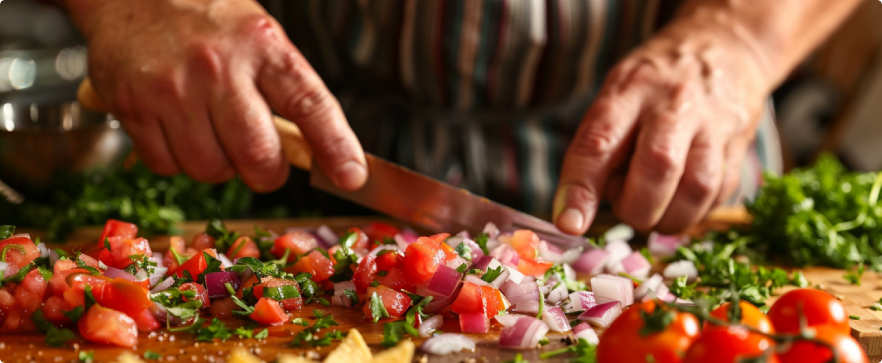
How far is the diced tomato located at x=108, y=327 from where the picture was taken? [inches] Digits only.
14.0
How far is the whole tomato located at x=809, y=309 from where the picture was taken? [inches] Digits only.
13.1
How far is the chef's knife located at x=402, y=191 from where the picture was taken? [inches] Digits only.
18.6
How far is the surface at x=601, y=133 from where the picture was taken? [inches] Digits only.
18.1
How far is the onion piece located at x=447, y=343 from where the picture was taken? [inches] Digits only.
14.3
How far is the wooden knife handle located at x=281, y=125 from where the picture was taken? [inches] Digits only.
18.1
